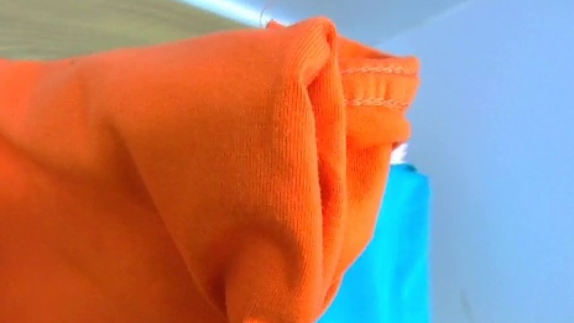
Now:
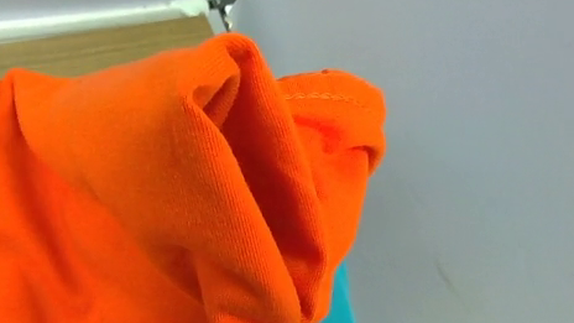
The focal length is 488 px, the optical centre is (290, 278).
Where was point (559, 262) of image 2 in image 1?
[567, 308]
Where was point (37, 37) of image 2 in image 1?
[242, 21]
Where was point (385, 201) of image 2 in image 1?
[437, 238]
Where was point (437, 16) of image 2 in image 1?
[530, 124]
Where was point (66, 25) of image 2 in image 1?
[259, 20]
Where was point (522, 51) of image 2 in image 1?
out of view
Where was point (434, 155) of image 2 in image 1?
[494, 214]
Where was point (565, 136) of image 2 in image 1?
out of view
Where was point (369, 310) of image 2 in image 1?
out of view
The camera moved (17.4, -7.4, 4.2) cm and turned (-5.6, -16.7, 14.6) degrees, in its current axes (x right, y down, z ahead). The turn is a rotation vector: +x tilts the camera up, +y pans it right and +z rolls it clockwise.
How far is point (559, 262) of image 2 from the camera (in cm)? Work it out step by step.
In image 1: (567, 308)
Lens distortion: small
With the camera's turn undone = (567, 308) rotated by (5.6, 16.7, -14.6) degrees = (793, 151)
Parallax in x = 793 - 559 = 234 px
Pixels from centre = 793 - 290 = 503 px
Depth = (focal length · move right - pixels from centre · move ahead) / parallax = (488 · 17.4 - 503 · 4.2) / 234 = (8491.2 - 2112.6) / 234 = 6378.6 / 234 = 27.3 cm
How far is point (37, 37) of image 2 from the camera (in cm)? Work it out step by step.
In image 1: (242, 21)
Lens distortion: small
With the camera's turn undone = (242, 21) rotated by (5.6, 16.7, -14.6) degrees = (312, -38)
Parallax in x = 312 - 37 = 275 px
Pixels from centre = 312 - 290 = 22 px
Depth = (focal length · move right - pixels from centre · move ahead) / parallax = (488 · 17.4 - 22 · 4.2) / 275 = (8491.2 - 92.4) / 275 = 8398.8 / 275 = 30.5 cm
